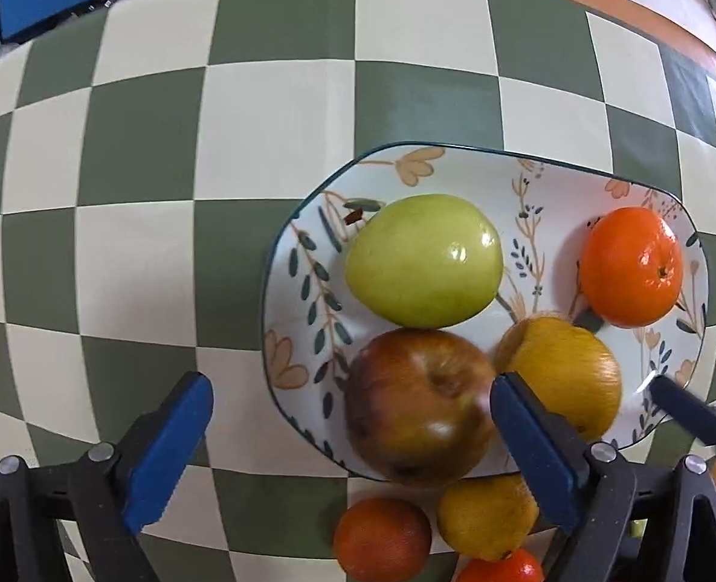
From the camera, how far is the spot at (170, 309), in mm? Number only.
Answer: 176
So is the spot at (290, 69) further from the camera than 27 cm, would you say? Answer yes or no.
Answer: No.
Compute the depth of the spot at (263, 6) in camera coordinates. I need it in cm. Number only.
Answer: 15.7
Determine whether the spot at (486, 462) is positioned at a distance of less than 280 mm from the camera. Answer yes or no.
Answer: Yes.
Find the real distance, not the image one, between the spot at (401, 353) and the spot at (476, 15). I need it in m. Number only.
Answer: 0.193
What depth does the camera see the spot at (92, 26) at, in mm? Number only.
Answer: 148
